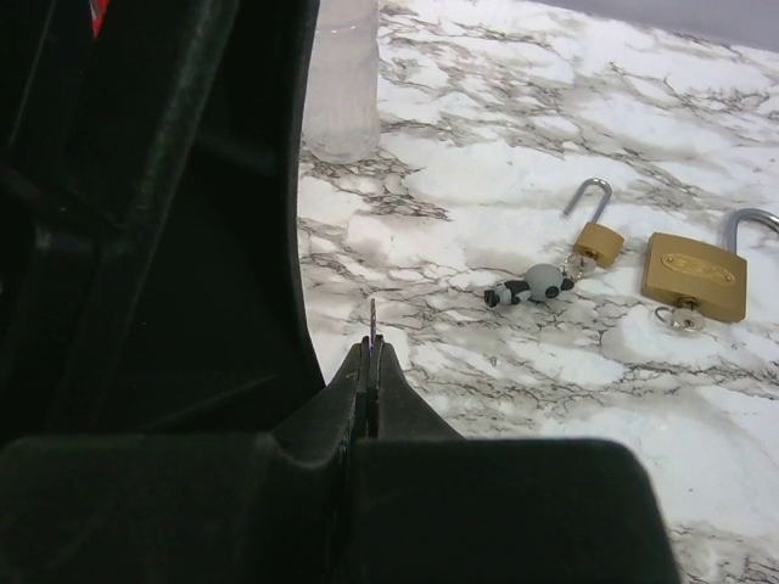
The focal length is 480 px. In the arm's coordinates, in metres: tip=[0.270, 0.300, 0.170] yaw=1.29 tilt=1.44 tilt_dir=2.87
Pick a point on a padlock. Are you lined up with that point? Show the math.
Padlock: pixel (688, 273)
Where the gripper would land if lowered vertically: (373, 357)
Offset right in the picture ≈ 0.210 m
Offset up in the picture ≈ 0.125 m
Picture right, in the arm's axes = (cos(yaw), sin(yaw)) = (cos(1.29), sin(1.29)) = (0.277, 0.961)
Picture up, in the arm's axes = (-sin(yaw), cos(yaw)) = (-0.961, 0.277)
Move = offset right × picture right + offset up × picture up = 0.210 × (0.277, 0.961) + 0.125 × (-0.961, 0.277) = (-0.062, 0.236) m
New position = tip + move = (0.270, 0.300) + (-0.062, 0.236) = (0.208, 0.536) m
Distance to move = √((-0.062)² + 0.236²) = 0.244 m
Lined up (within 0.02 m)? 0.244 ≥ 0.02, so no
